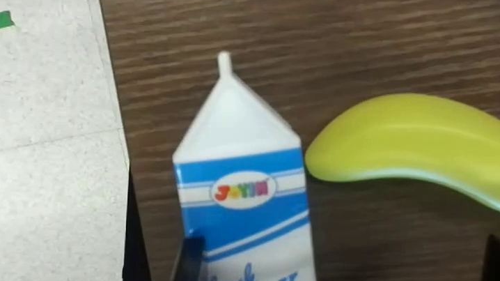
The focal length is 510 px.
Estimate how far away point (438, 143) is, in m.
0.172
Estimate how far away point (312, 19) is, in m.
0.187
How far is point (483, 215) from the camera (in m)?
0.207
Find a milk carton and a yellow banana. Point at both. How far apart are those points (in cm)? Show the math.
Milk carton: at (256, 229), depth ≈ 15.9 cm
Yellow banana: at (430, 141), depth ≈ 17.2 cm
Difference across the image ≈ 6.5 cm
Depth difference = 17.2 - 15.9 = 1.3 cm
Straight-line distance = √(difference across the image² + depth difference²) = √(6.5² + 1.3²) = 6.6 cm
